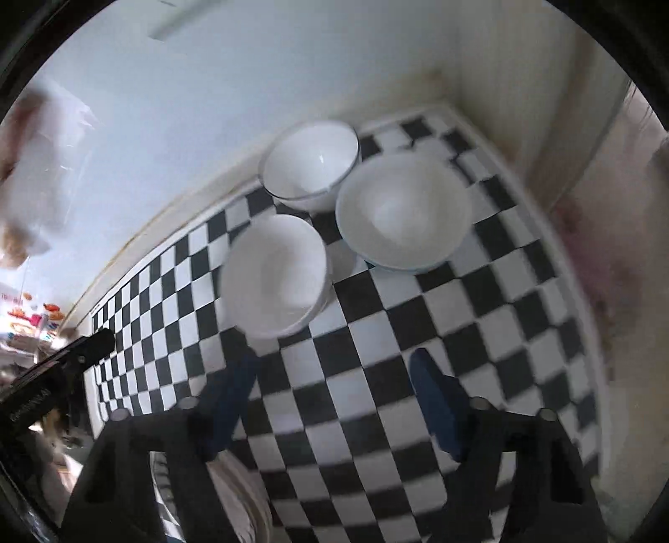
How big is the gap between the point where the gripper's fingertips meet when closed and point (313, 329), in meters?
0.129

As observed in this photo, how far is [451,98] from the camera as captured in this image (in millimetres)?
268

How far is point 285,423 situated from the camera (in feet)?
0.789

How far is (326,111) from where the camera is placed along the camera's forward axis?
290 millimetres

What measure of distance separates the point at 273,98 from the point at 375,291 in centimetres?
26.4

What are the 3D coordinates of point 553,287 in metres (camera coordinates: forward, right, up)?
(0.187, 0.218, -0.004)

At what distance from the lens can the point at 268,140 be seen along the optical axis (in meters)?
0.306

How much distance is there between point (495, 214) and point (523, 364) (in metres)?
0.151

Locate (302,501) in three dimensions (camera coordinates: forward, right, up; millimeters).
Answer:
(211, -34, -243)

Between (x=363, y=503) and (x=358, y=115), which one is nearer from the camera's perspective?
(x=363, y=503)

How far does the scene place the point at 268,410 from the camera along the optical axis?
0.249 metres

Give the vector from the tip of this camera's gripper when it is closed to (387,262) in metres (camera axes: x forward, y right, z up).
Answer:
(0.085, 0.044, 0.054)

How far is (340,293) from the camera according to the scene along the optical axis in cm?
25.6

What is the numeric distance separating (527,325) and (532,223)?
4.16 inches

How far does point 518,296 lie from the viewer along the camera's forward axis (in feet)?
0.649

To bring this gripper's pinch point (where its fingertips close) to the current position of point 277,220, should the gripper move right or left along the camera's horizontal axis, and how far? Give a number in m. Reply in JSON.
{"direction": "left", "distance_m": 0.058}

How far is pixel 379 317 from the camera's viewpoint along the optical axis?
0.784 ft

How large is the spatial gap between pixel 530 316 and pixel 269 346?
267 mm

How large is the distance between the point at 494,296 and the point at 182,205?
1.407 feet

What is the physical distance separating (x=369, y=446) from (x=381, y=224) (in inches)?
8.59

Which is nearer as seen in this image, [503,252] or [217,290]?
[503,252]

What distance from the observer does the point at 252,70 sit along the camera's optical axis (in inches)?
8.33

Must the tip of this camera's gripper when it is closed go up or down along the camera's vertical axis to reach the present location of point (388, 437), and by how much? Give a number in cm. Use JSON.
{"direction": "down", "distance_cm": 10.7}

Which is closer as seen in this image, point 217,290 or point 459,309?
point 459,309

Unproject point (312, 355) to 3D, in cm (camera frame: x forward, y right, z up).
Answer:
(25.0, -2.0, -7.1)
